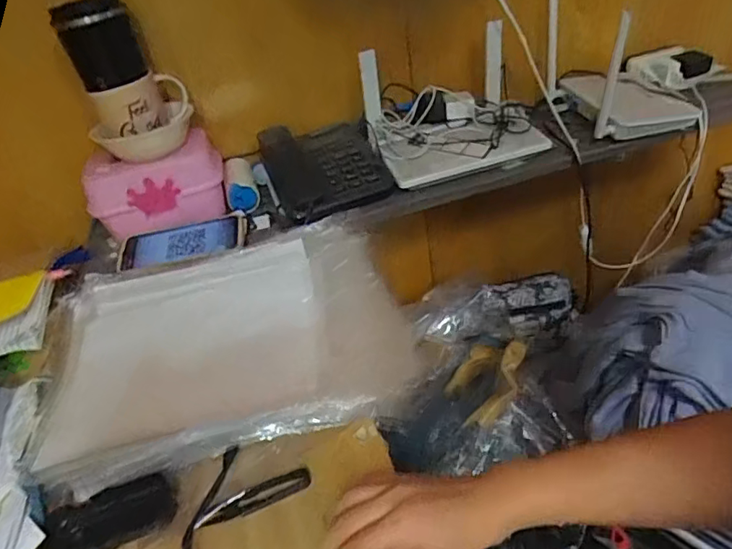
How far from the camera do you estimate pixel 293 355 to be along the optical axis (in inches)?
21.88

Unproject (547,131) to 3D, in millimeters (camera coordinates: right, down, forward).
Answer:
(275, -216, 826)

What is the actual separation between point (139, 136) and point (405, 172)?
0.35 m

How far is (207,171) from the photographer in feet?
2.45

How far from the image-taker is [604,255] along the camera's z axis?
117.7cm

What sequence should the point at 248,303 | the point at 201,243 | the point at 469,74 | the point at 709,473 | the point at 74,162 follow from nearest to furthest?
the point at 709,473
the point at 248,303
the point at 201,243
the point at 74,162
the point at 469,74

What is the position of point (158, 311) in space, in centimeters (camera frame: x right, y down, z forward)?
(-23.8, 4.3, 62.5)

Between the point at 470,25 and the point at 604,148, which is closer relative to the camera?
the point at 604,148

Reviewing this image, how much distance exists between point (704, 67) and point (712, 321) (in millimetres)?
491

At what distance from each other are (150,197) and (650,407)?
67.8 cm

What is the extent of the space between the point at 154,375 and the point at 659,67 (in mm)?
915

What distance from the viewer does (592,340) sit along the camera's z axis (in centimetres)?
76.1

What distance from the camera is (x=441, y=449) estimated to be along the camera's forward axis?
0.88 metres

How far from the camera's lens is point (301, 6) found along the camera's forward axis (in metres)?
0.86

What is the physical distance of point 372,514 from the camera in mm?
362

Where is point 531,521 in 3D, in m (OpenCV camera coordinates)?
(0.110, 0.164, 0.362)

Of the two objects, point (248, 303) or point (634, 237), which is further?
point (634, 237)

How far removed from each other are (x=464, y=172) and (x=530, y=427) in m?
0.38

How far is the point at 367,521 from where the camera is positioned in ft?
1.19

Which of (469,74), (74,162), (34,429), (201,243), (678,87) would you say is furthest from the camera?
(469,74)

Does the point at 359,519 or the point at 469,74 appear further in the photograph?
the point at 469,74

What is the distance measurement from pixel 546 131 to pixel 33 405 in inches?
29.73

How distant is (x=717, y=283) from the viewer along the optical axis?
2.380 feet
